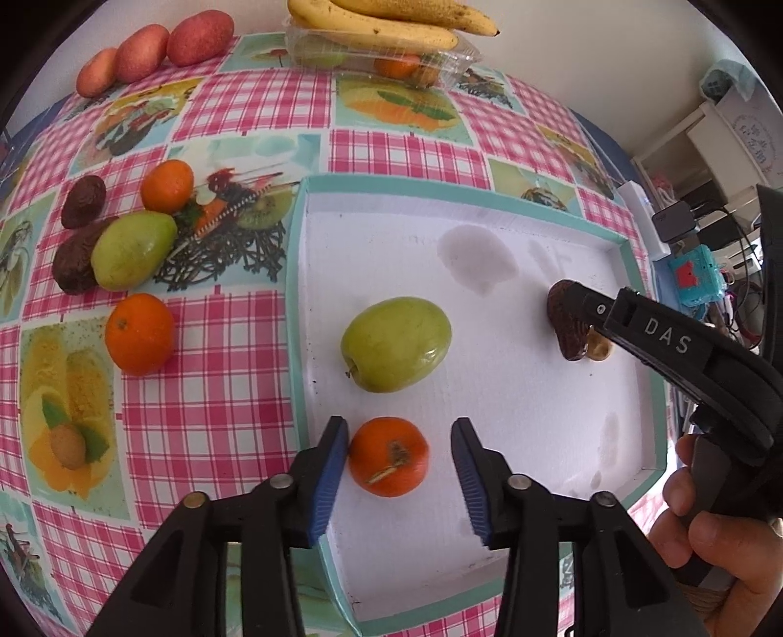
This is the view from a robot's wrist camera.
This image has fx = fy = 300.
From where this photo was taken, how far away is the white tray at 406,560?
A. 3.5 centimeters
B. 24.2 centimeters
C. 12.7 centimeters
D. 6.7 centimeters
C.
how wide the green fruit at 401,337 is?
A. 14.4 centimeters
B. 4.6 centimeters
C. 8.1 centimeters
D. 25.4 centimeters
B.
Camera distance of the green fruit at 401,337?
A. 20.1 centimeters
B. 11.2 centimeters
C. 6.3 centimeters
B.
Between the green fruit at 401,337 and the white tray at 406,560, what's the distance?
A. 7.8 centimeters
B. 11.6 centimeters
B.
